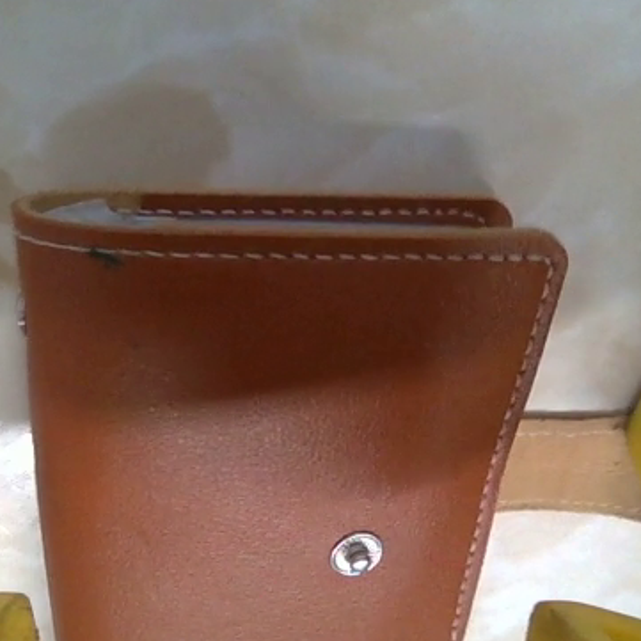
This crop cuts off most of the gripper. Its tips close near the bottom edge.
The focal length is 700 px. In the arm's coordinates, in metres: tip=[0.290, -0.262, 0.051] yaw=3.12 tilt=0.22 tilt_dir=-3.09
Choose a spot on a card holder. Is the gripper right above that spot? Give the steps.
Card holder: at (253, 480)
Going straight down, the gripper lands at: (259, 554)
Gap right in the image ≈ -0.001 m
Gap up in the image ≈ 0.014 m
Image right, in the arm's axes = (cos(yaw), sin(yaw)) = (cos(3.12), sin(3.12)) = (-1.000, 0.022)
Image up, in the arm's axes = (-sin(yaw), cos(yaw)) = (-0.022, -1.000)
Move = gap right × image right + gap up × image up = -0.001 × (-1.000, 0.022) + 0.014 × (-0.022, -1.000) = (0.001, -0.014) m
Target = tip + move = (0.290, -0.262) + (0.001, -0.014) = (0.291, -0.276) m
Length of the move = √(0.001² + (-0.014)²) = 0.014 m
Lined up (within 0.02 m)? 0.014 < 0.02, so yes
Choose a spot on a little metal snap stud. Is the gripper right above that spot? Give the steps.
Little metal snap stud: at (356, 554)
Going straight down, the gripper lands at: (259, 554)
Gap right in the image ≈ 0.015 m
Gap up in the image ≈ -0.003 m
Image right, in the arm's axes = (cos(yaw), sin(yaw)) = (cos(3.12), sin(3.12)) = (-1.000, 0.022)
Image up, in the arm's axes = (-sin(yaw), cos(yaw)) = (-0.022, -1.000)
Move = gap right × image right + gap up × image up = 0.015 × (-1.000, 0.022) + (-0.003) × (-0.022, -1.000) = (-0.015, 0.003) m
Target = tip + move = (0.290, -0.262) + (-0.015, 0.003) = (0.275, -0.259) m
Length of the move = √((-0.015)² + 0.003²) = 0.015 m
Lined up (within 0.02 m)? 0.015 < 0.02, so yes
